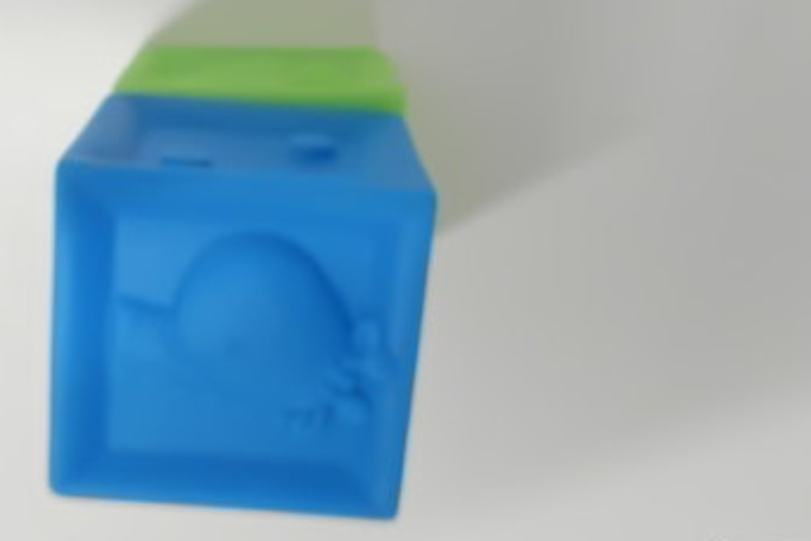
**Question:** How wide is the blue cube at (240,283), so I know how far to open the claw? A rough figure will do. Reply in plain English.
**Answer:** That'd be about 2 in.

